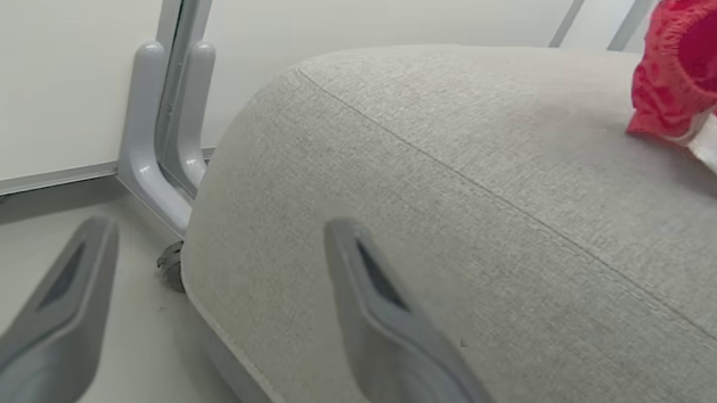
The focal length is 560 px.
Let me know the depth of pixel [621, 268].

0.29 m.

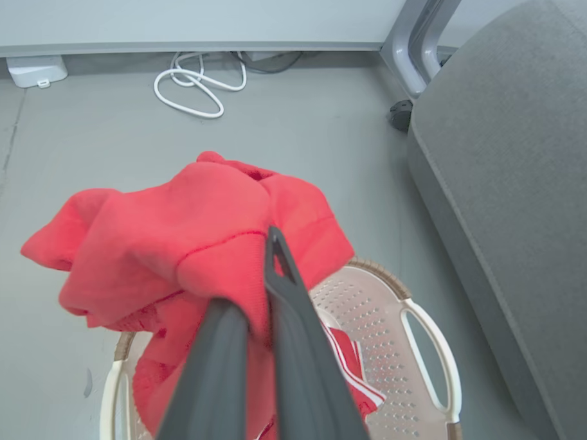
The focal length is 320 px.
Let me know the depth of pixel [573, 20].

0.32 m.

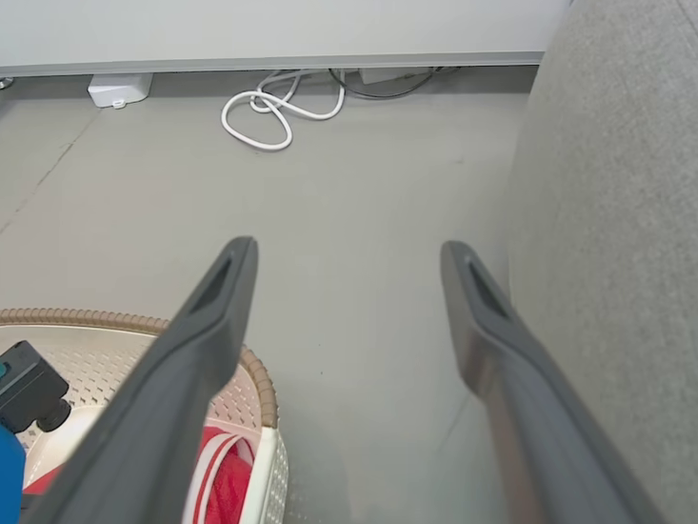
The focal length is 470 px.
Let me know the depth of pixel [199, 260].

0.55 m.

